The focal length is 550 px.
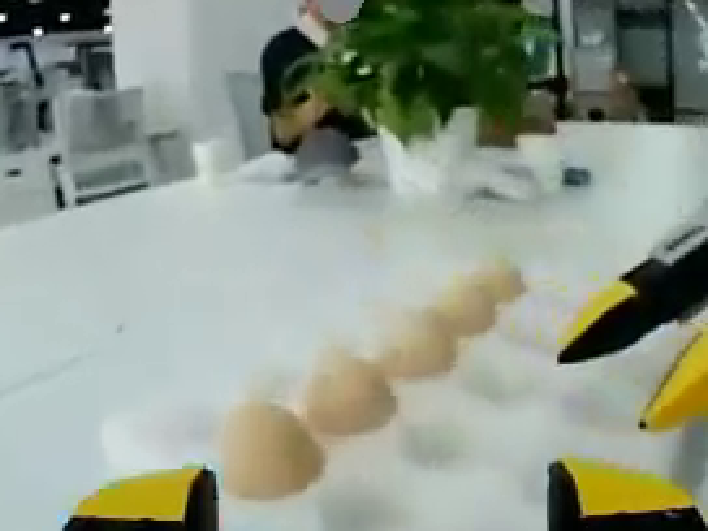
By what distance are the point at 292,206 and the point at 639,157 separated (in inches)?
27.36

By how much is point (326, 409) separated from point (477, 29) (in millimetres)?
580

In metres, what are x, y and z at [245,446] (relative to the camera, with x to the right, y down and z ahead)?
(-0.041, 0.070, 0.202)

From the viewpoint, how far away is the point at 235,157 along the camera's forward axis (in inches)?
43.52

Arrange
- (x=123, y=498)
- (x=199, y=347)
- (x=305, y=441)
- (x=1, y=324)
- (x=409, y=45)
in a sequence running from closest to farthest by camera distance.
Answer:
(x=123, y=498) < (x=305, y=441) < (x=199, y=347) < (x=1, y=324) < (x=409, y=45)

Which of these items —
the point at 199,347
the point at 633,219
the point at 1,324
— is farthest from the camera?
the point at 633,219

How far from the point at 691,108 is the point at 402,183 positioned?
19.352 ft

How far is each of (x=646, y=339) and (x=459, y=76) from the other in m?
0.474

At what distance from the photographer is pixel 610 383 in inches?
9.87

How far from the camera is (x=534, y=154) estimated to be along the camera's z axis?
753 millimetres

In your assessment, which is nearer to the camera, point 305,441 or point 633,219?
point 305,441

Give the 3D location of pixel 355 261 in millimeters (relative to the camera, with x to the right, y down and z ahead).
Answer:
(1, -4, 549)

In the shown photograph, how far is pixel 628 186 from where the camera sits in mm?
754

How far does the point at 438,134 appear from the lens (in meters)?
0.711

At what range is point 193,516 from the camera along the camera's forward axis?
0.301ft

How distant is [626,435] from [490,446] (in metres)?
0.061

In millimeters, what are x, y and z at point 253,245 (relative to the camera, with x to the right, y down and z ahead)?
(-116, -22, 635)

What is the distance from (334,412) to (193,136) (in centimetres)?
309.7

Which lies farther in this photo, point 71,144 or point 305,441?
point 71,144

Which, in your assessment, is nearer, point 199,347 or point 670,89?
point 199,347

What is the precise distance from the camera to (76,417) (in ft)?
1.002

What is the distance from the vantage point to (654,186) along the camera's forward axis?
29.02 inches

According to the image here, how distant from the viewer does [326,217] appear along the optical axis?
0.732 meters
